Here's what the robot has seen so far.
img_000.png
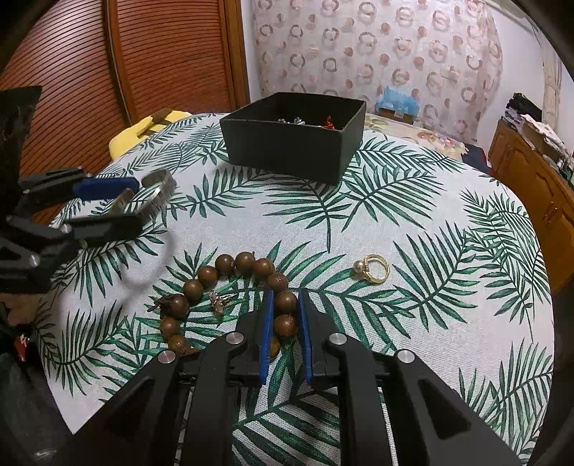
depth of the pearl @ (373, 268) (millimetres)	140
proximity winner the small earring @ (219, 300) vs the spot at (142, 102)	small earring @ (219, 300)
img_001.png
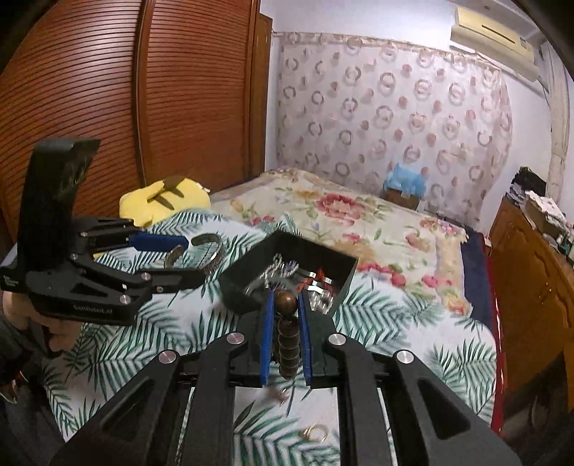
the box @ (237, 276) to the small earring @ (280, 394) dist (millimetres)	152
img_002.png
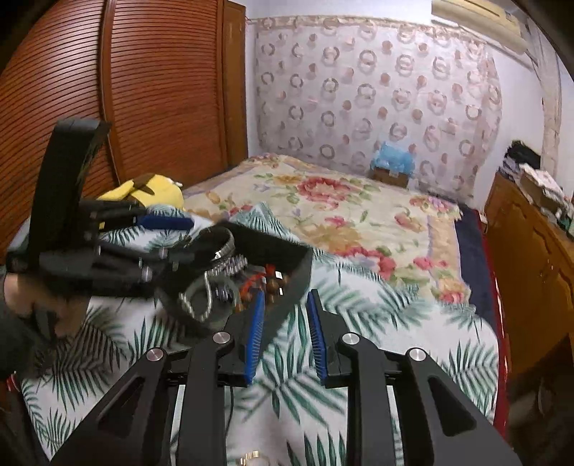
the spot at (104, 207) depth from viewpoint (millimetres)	152
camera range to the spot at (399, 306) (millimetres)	225
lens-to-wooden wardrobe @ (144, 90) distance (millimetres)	648
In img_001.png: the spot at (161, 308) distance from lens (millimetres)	259
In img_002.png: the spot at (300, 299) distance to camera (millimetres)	245
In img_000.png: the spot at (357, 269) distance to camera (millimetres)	139
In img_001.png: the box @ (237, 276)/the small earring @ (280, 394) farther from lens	box
